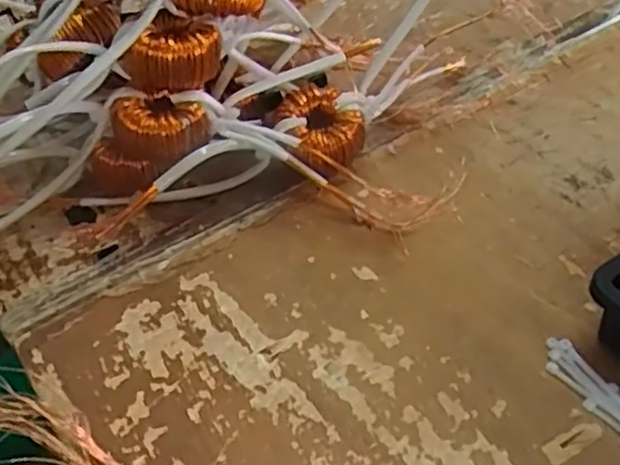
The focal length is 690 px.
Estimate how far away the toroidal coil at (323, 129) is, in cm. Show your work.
Edges: (285, 94), (354, 158)
Physical size ≈ 8.2 cm
Apparent size = sqrt((354 - 285)^2 + (158 - 94)^2) = 94 px
Distance from the camera = focal length * physical size / apparent size = 690 * 8.2 / 94 = 60.2 cm
